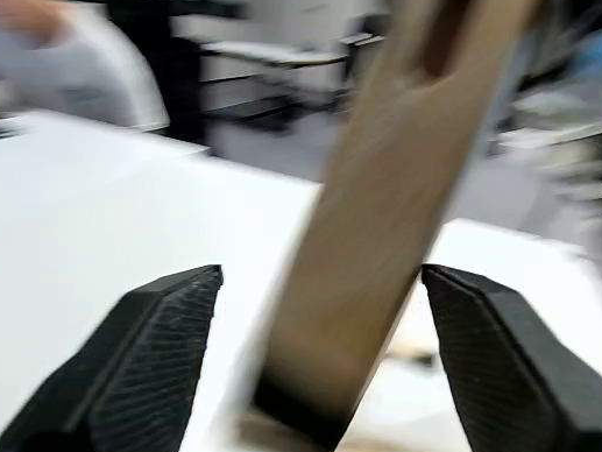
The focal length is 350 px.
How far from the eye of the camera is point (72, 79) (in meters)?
0.925

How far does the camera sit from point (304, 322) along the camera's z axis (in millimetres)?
97

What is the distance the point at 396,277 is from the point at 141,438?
0.066 meters

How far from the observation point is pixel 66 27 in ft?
2.937

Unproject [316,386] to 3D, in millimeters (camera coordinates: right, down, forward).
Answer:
(4, 45, 96)

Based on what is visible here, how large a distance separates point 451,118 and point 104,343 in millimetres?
90

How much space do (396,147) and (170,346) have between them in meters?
0.072

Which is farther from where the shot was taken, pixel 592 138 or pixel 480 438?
pixel 592 138

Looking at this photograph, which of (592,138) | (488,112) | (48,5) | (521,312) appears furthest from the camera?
(48,5)

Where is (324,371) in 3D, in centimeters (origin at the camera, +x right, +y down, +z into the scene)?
(0.6, 4.0, 9.5)

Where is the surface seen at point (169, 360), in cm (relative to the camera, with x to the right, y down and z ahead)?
(-2.6, 2.7, 7.0)

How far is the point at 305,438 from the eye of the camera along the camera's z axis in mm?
97

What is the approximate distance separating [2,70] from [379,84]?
117.7cm

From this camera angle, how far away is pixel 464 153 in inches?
3.51

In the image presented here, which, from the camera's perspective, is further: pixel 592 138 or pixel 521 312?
pixel 592 138

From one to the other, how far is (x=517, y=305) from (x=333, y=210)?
50mm

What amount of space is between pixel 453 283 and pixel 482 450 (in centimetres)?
3.3

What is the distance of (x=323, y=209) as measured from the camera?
9.9 centimetres

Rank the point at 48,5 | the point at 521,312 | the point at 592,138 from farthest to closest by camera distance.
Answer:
the point at 48,5, the point at 592,138, the point at 521,312

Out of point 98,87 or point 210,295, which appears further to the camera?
point 98,87

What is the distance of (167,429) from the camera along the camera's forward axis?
0.068 meters

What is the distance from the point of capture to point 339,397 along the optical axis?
3.71 inches

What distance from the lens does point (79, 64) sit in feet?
3.007
